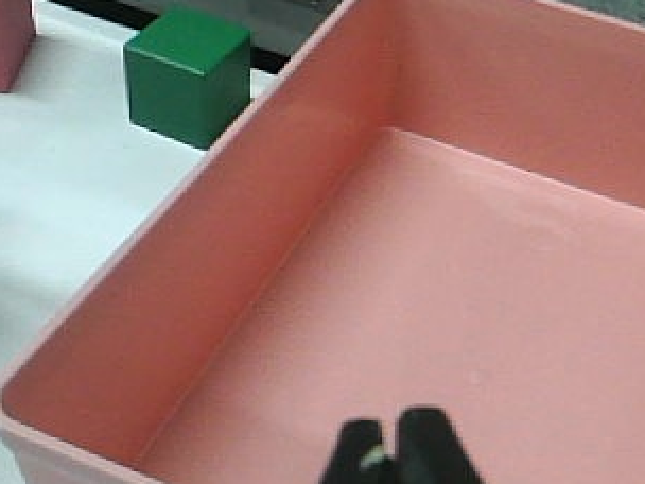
Is it more than 30 cm from the camera to the spot at 431,13? (yes/no)
Answer: yes
what is distance of the spot at 181,415 to the camera
Answer: 42.7 cm
Give the range difference of the spot at 433,62 relative to the spot at 198,321.
Answer: 11.4 cm
